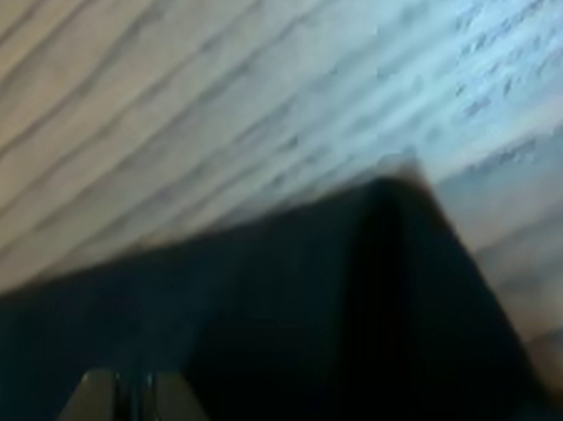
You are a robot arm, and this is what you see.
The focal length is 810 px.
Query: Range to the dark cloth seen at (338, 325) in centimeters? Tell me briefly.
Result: Measured from the camera, the dark cloth seen at (338, 325) is 14.9 centimeters away.
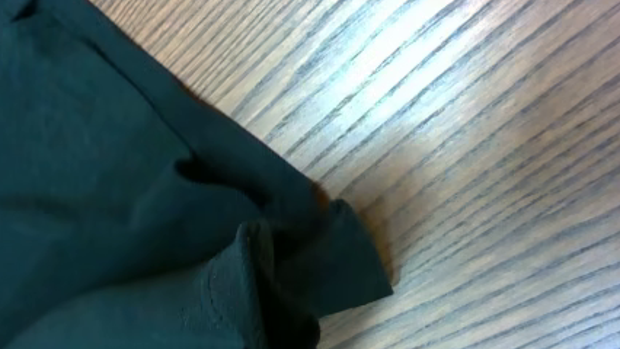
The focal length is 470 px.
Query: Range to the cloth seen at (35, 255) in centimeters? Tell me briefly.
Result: Measured from the camera, the cloth seen at (35, 255) is 27.4 centimeters away.
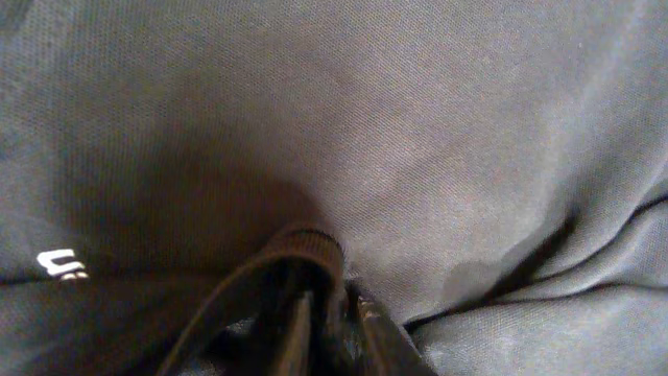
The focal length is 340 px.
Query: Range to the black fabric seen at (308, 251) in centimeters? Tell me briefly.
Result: Measured from the camera, the black fabric seen at (308, 251) is 9.4 centimeters away.
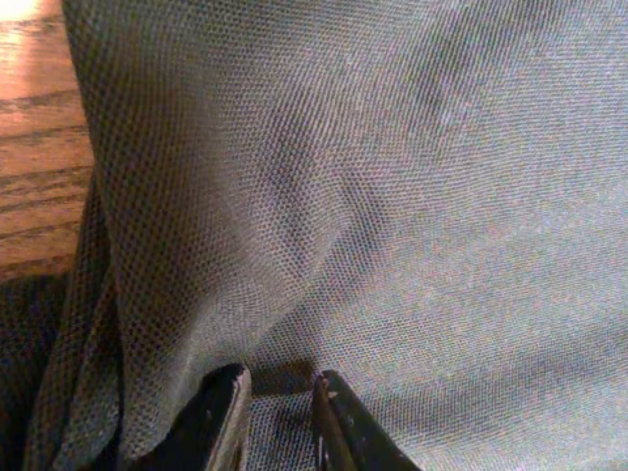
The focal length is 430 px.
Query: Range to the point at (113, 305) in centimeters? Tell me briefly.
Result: Measured from the camera, the point at (113, 305) is 6.7 centimeters away.
